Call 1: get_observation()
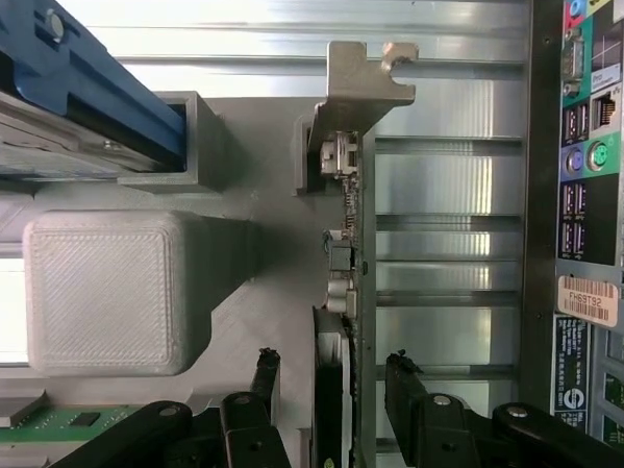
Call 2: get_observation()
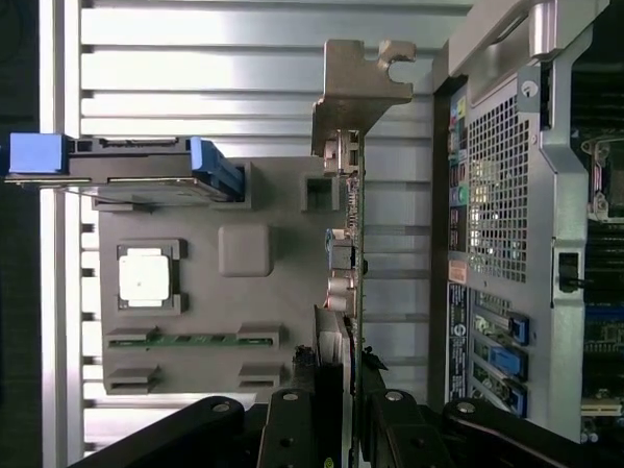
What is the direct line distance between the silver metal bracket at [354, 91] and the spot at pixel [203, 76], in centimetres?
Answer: 29.8
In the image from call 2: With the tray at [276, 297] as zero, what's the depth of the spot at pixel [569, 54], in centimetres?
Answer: -14.8
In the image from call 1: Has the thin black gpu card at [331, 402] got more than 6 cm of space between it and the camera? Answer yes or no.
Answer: Yes.
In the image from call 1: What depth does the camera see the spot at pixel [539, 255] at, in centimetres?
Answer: 19.7
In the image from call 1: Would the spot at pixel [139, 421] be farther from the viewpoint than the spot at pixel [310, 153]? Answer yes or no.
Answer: No.
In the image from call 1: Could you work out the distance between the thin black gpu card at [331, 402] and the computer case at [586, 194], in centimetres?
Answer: 14.2
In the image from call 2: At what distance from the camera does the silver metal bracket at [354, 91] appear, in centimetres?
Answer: 10.9
